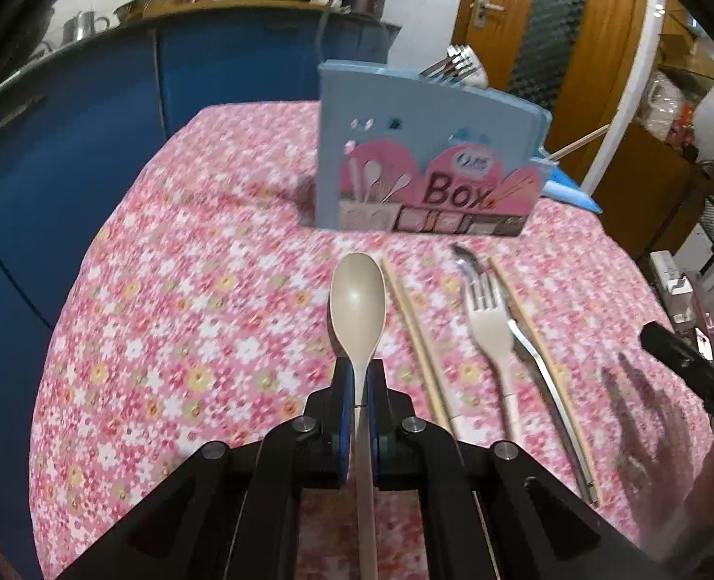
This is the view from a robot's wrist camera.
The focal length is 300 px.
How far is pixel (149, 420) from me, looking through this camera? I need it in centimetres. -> 10.5 centimeters
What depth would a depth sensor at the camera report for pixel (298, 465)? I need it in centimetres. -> 6.6 centimeters
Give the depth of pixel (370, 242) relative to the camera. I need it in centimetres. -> 19.8 centimeters
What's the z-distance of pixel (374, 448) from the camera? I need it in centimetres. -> 7.2 centimeters
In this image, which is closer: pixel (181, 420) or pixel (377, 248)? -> pixel (181, 420)
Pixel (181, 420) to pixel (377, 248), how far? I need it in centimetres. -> 15.5 centimeters
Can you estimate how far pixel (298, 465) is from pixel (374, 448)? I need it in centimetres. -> 2.1 centimeters
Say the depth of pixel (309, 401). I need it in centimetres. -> 9.4 centimeters
